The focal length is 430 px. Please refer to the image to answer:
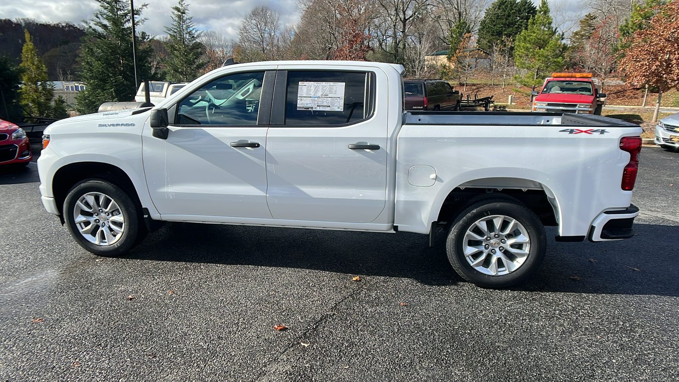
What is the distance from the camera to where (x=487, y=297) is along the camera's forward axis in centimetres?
372

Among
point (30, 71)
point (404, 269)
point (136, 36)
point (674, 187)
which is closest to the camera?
point (404, 269)

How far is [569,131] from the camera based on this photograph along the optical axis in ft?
11.3

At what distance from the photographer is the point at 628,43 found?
76.0 ft

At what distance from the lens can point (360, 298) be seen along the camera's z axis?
12.1 ft

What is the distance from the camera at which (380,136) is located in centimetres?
374

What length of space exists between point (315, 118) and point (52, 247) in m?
3.40

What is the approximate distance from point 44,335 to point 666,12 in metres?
19.5

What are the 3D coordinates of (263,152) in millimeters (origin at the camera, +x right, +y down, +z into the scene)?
(-694, -356, 3918)

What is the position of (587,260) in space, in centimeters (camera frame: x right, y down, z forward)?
(264, 74, 455)

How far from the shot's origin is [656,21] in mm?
14930

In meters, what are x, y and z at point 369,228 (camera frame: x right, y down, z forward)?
(0.28, 0.35, 3.95)

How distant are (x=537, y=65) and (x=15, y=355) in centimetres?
2891

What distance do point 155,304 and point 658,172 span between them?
10.3 m

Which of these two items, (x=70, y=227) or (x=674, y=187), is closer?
(x=70, y=227)

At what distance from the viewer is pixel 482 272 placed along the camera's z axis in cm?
383

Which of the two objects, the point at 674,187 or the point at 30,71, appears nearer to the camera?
the point at 674,187

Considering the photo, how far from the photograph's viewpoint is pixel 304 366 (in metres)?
2.77

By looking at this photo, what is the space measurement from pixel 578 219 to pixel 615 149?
630 millimetres

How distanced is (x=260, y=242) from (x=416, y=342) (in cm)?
249

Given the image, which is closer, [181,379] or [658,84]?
[181,379]

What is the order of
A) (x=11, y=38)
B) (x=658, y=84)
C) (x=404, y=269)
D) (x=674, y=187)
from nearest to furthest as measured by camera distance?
(x=404, y=269) → (x=674, y=187) → (x=658, y=84) → (x=11, y=38)

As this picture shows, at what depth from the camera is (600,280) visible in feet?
13.4
